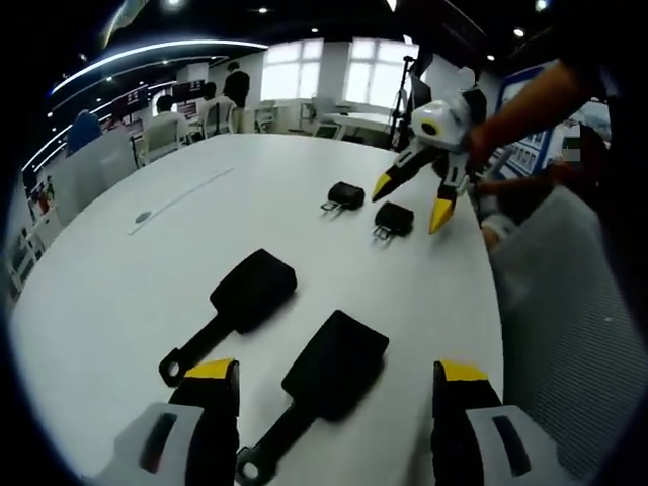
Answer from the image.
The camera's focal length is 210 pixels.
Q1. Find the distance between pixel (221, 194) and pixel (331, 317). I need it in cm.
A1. The distance from pixel (221, 194) to pixel (331, 317) is 32.2 centimeters.

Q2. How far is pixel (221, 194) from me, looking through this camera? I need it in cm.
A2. The camera sees pixel (221, 194) at a depth of 34.4 centimeters.

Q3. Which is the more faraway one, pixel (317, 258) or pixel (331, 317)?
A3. Of pixel (317, 258) and pixel (331, 317), the camera is farther from pixel (317, 258).

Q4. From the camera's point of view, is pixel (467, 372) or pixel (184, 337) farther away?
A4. Of pixel (184, 337) and pixel (467, 372), the one sitting further away is pixel (184, 337).

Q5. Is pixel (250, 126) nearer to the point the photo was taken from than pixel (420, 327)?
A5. no

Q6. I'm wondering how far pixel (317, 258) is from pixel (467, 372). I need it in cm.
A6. Pixel (317, 258) lies at a distance from pixel (467, 372) of about 19.0 centimeters.

